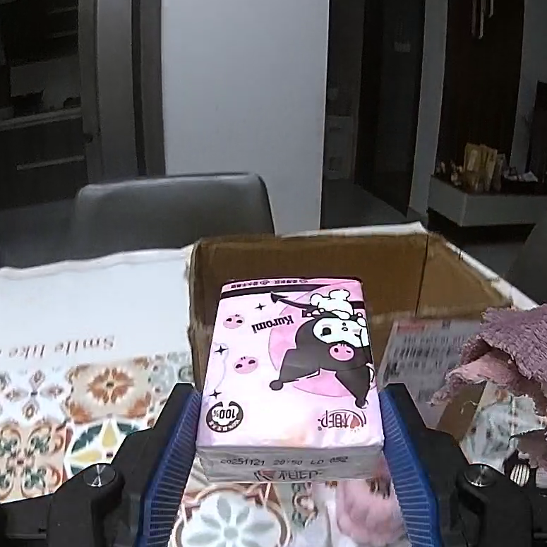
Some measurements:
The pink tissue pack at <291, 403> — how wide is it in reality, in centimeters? Approx. 4.9 centimeters.
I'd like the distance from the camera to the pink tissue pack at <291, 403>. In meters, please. Approx. 0.115 meters.
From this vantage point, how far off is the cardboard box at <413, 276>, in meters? Approx. 0.432 meters.
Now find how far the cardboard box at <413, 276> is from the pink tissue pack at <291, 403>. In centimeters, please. Approx. 34.3 centimeters.
